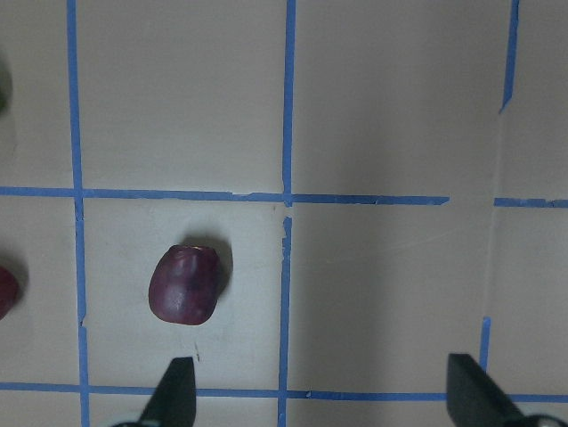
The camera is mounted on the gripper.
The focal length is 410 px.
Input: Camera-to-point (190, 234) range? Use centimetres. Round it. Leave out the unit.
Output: 48
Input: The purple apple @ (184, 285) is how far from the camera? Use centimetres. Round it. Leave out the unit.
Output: 42
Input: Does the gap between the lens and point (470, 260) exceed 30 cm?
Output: yes
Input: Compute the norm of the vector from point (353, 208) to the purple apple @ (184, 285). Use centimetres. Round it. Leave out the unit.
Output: 20
